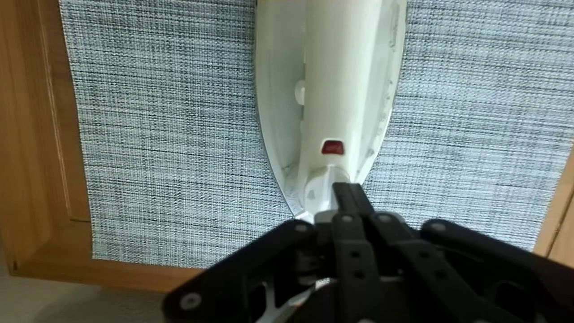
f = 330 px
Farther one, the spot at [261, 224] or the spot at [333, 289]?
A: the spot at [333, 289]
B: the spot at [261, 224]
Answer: B
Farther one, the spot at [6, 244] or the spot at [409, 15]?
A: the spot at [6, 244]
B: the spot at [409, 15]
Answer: A
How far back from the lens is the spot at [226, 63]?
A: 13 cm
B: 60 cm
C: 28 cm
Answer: C
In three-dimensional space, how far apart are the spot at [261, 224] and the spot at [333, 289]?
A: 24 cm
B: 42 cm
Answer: A
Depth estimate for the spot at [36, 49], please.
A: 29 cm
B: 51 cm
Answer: A
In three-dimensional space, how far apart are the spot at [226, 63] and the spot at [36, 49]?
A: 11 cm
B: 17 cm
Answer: B
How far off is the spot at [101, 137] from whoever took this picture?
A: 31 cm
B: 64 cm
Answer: A
